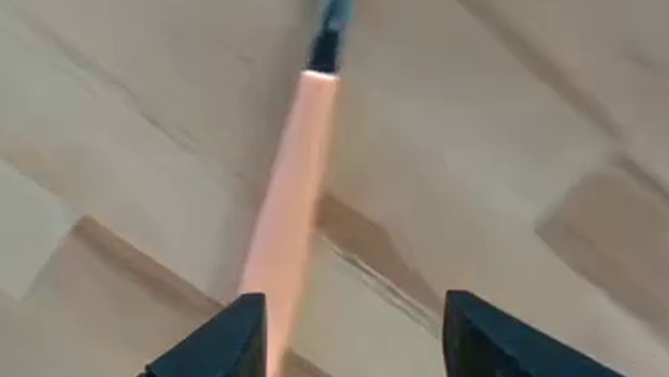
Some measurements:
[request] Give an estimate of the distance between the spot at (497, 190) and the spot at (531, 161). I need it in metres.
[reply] 0.014 m
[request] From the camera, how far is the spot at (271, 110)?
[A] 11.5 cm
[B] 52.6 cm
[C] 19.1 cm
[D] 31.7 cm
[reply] [C]
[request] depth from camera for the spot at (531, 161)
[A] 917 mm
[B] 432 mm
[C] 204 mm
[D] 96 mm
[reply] [C]
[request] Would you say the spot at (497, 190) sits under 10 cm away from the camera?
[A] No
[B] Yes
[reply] [A]
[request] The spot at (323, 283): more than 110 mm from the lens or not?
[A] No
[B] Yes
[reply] [B]
